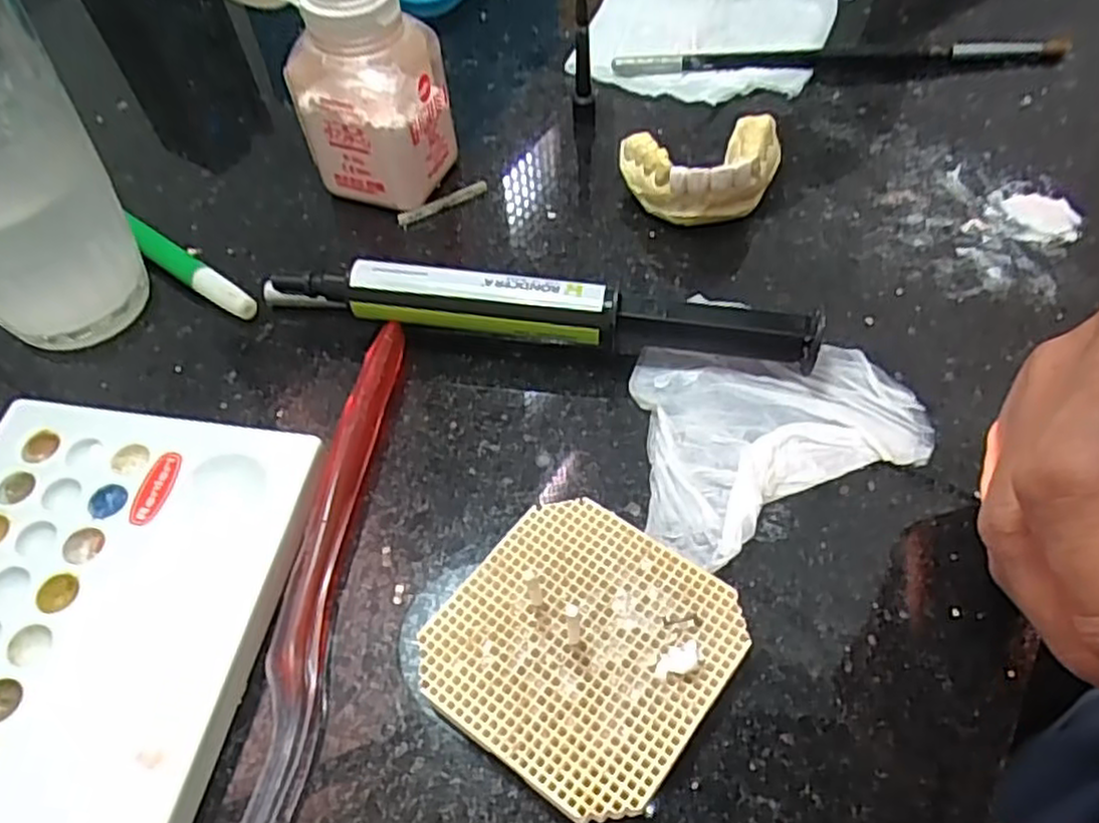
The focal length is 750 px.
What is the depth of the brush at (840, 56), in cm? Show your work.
Edge pixels: (613, 72), (1069, 50)
Real size parallel to the image plane ≈ 18.9 cm
Apparent size = √((1069 - 613)² + (72 - 50)²) = 457 px
Distance = focal length × real size / apparent size = 750 × 18.9 / 457 = 31.0 cm
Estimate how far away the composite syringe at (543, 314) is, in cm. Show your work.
Edge pixels: (268, 280), (821, 342)
Real size parallel to the image plane ≈ 17.0 cm
Apparent size = √((821 - 268)² + (342 - 280)²) = 556 px
Distance = focal length × real size / apparent size = 750 × 17.0 / 556 = 22.9 cm
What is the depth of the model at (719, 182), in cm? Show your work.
Edge pixels: (623, 180), (781, 156)
Real size parallel to the image plane ≈ 5.6 cm
Apparent size = √((781 - 623)² + (180 - 156)²) = 160 px
Distance = focal length × real size / apparent size = 750 × 5.6 / 160 = 26.2 cm
